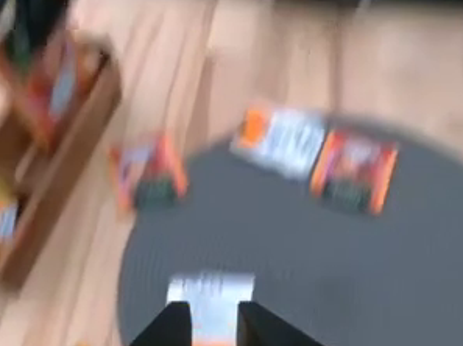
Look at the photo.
How far should the jaws open to grab the orange tea pouch near (354, 172)? A rough figure will do. Write numbers in words. Sixty-seven millimetres
depth of the orange tea pouch near (354, 172)
A rough figure will do. Write numbers in words. Four hundred sixty-five millimetres
